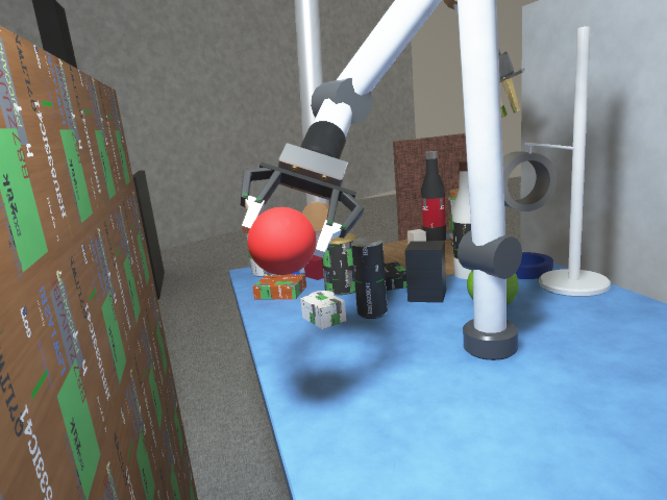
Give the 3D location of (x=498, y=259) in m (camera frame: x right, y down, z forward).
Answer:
(0.211, 0.013, 0.618)

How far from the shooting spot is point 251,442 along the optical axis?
1.543m

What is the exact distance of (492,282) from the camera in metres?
0.641

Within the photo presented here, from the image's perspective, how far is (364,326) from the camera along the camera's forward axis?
31.57 inches

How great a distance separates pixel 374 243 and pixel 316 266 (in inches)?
10.86

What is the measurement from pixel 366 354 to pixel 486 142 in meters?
0.337

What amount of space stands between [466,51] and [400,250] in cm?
69.2

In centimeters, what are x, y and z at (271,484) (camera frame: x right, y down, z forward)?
(-17.3, 65.7, 135.2)

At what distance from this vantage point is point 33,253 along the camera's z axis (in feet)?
1.308

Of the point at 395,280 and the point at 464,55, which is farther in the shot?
the point at 395,280

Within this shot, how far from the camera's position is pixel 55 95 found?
549 millimetres

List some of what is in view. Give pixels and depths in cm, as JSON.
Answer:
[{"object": "block", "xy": [425, 271], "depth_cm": 86.1}, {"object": "can", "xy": [369, 277], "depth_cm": 80.5}, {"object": "bottle", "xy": [433, 200], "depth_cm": 123.3}]

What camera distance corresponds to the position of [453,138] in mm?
2804

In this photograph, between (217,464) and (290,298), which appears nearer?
(290,298)

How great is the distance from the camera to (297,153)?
0.533 metres

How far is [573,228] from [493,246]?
12.71 inches

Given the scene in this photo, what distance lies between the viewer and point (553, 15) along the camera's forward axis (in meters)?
1.162

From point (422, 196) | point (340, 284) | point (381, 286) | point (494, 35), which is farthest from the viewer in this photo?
point (422, 196)
